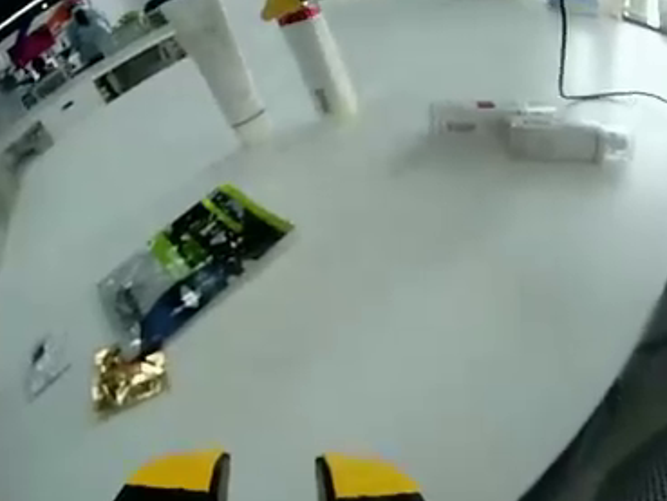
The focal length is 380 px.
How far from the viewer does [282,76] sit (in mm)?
556

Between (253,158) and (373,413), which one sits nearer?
(373,413)

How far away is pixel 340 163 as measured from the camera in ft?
1.112

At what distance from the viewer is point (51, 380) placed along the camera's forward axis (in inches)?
9.41

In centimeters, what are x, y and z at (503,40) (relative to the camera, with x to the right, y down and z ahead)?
(27.9, -33.0, 49.7)

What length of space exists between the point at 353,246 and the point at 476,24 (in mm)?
578

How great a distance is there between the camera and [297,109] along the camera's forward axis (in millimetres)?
447

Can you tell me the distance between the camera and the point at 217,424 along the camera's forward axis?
0.192m

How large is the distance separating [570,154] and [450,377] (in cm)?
22.3

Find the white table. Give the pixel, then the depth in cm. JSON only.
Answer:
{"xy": [438, 277], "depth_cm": 22.9}

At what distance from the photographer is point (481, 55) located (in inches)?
18.22

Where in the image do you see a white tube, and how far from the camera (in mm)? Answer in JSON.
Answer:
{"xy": [223, 60], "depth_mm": 329}

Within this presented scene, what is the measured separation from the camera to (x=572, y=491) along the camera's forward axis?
0.125 meters

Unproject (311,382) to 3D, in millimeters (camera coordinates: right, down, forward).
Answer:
(-11, 71, 199)

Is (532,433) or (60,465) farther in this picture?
(60,465)

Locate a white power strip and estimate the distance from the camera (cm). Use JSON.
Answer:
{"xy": [528, 134], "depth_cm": 28.0}

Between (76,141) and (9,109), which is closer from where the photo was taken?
(76,141)

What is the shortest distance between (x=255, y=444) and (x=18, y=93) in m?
5.207

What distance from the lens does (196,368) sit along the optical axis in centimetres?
22.2

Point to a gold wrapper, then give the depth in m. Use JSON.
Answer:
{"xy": [127, 384], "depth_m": 0.220}

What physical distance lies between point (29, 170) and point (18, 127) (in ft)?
6.094
